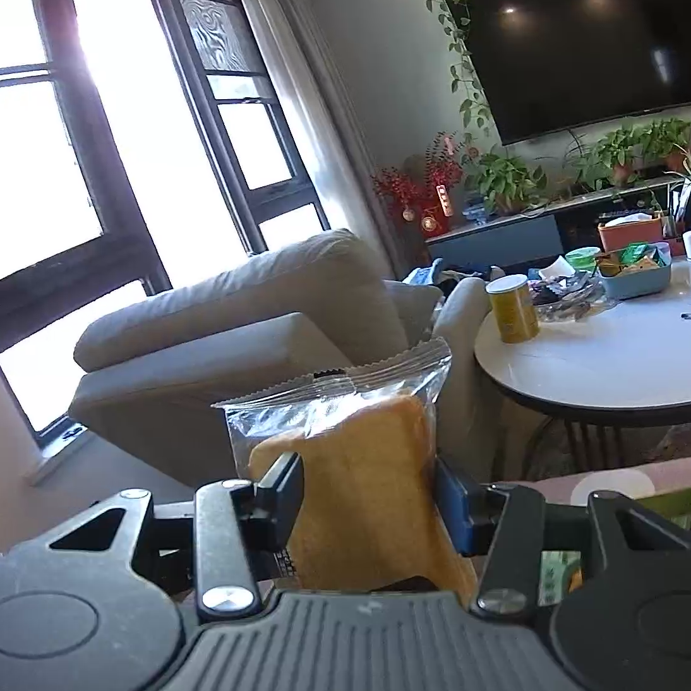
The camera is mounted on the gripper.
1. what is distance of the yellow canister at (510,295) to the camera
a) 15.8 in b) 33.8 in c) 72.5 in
b
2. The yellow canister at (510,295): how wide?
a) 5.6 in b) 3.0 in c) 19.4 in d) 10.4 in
b
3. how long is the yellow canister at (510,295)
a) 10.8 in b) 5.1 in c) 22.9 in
b
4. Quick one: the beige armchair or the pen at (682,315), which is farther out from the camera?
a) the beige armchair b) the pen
b
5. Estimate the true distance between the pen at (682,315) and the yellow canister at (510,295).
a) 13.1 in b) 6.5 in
a
